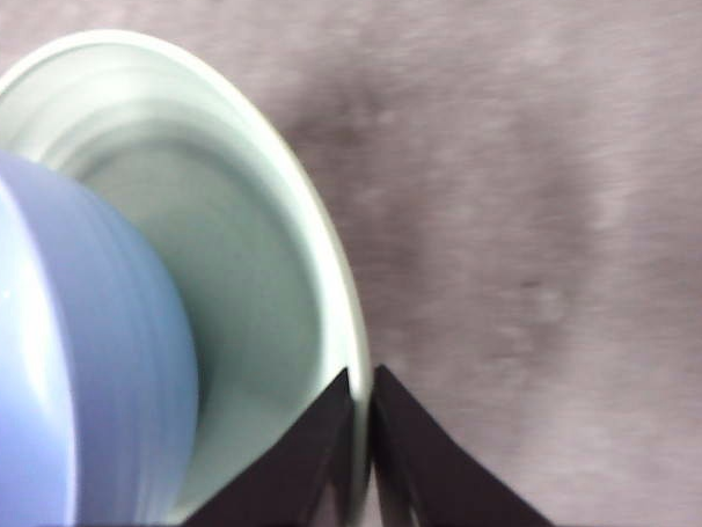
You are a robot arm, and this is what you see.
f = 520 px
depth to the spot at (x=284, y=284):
0.14 m.
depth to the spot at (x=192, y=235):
0.15 m.
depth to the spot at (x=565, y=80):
0.22 m.
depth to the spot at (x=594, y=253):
0.20 m.
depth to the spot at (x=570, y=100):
0.22 m.
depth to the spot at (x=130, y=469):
0.11 m.
